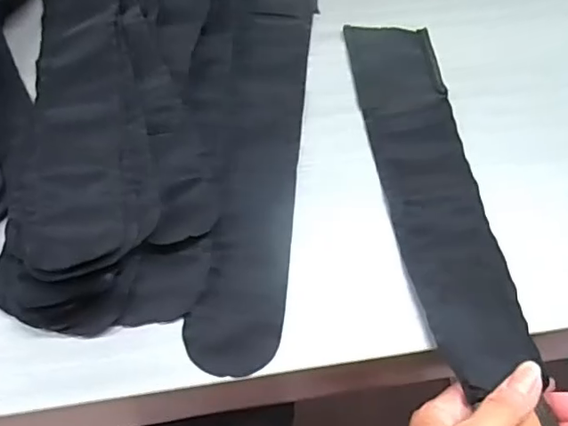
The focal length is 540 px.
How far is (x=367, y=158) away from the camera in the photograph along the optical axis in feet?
1.41

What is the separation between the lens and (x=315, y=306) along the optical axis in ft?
1.23

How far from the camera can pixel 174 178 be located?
38.4 cm

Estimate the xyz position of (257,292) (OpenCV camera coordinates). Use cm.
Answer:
(-1.8, 5.5, 37.0)

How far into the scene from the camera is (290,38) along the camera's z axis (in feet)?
1.59

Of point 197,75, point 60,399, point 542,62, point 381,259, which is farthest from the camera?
point 542,62

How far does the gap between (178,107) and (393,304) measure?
21.8 centimetres

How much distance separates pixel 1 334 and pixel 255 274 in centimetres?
17.3

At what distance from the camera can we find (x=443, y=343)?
345mm

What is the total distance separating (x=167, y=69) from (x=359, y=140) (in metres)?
0.16

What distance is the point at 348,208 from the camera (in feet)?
1.34

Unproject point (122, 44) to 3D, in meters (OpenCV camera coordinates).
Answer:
(-0.132, -0.138, 0.438)

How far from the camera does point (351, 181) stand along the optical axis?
1.375 ft

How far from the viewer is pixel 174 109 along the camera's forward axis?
0.41 m

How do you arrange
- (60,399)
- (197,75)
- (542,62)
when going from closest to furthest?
1. (60,399)
2. (197,75)
3. (542,62)

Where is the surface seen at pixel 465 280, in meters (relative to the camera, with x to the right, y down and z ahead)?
(0.121, 0.045, 0.365)

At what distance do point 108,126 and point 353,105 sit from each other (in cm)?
19.9

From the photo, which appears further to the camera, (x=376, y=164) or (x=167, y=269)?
(x=376, y=164)

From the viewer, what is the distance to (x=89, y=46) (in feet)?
1.44

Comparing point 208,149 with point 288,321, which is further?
point 208,149

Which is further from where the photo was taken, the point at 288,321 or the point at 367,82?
the point at 367,82

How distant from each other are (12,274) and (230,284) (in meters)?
0.15

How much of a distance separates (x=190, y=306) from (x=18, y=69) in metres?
0.27
